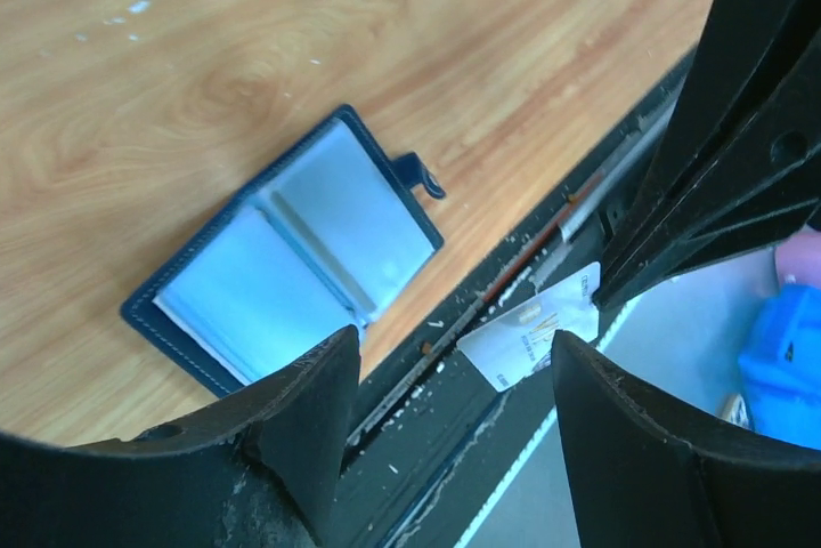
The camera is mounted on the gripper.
the pale credit card L-R distance from jaws ... 0.7 inches right
remaining fingertip advance to the pale credit card ... 0.4 inches
